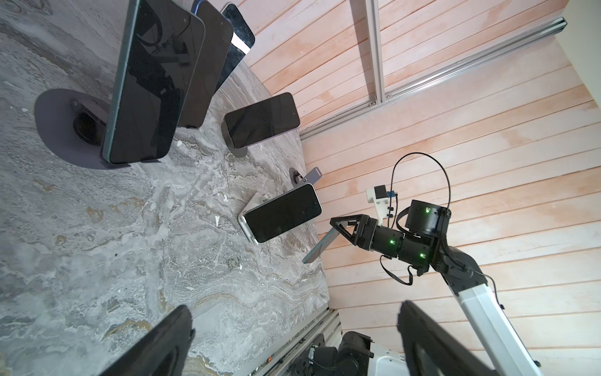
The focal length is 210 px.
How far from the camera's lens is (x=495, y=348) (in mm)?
381

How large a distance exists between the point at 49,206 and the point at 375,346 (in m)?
0.60

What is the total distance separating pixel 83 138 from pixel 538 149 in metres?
1.11

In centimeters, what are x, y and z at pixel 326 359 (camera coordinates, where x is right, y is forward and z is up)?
(8.0, 51.0, -37.3)

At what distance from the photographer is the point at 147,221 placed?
0.859 ft

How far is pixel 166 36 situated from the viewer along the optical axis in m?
0.18

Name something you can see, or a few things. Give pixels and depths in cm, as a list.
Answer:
- grey phone stand [309, 175]: 72.4 cm

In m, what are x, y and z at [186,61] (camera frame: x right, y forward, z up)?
(-0.107, 0.209, 0.123)

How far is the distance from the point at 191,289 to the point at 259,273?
163 millimetres

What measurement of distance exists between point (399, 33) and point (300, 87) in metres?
0.35

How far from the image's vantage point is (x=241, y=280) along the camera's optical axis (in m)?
0.38

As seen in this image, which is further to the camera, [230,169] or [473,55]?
[473,55]

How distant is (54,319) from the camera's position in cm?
17.4

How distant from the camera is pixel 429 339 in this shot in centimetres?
7.2

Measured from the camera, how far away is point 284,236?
22.95 inches

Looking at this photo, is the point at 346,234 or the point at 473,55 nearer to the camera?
the point at 346,234

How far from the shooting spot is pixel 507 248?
66.6 cm

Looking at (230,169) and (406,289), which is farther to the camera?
(406,289)
